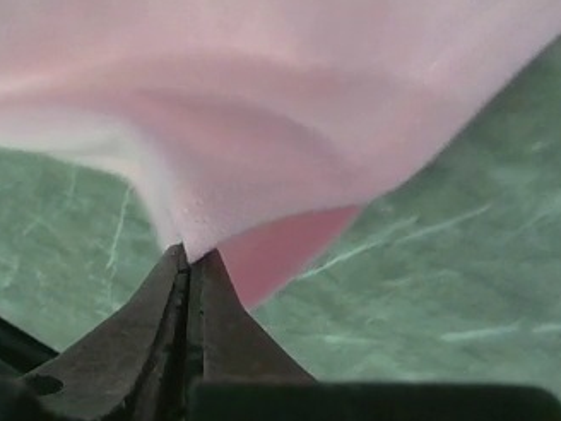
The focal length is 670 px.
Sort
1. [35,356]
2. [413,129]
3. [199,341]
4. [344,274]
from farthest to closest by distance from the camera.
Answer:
[35,356] > [344,274] > [413,129] > [199,341]

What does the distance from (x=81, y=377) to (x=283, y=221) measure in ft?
0.386

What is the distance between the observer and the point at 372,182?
7.62 inches

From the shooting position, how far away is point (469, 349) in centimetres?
23.5

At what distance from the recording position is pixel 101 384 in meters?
0.075

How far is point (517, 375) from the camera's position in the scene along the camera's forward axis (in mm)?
235

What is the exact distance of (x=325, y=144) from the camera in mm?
188

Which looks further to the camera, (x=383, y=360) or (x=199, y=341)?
(x=383, y=360)

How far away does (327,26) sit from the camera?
174 millimetres

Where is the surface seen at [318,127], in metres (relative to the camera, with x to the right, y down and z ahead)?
(0.010, -0.023, 0.187)

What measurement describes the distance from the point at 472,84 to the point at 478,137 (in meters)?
0.019

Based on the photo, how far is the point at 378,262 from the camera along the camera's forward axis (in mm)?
225

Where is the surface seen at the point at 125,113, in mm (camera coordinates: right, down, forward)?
(-46, -28, 193)

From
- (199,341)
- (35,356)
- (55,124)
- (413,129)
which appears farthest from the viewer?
(35,356)

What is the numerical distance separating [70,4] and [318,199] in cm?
9.2

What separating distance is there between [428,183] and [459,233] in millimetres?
19

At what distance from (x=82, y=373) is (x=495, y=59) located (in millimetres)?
130

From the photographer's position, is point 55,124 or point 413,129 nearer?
point 413,129

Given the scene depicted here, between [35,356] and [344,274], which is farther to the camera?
[35,356]

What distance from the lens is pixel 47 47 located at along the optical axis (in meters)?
0.201

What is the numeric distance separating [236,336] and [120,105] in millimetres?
119

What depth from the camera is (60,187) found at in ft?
0.831

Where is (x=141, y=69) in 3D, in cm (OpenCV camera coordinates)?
(-4.1, -4.2, 19.4)
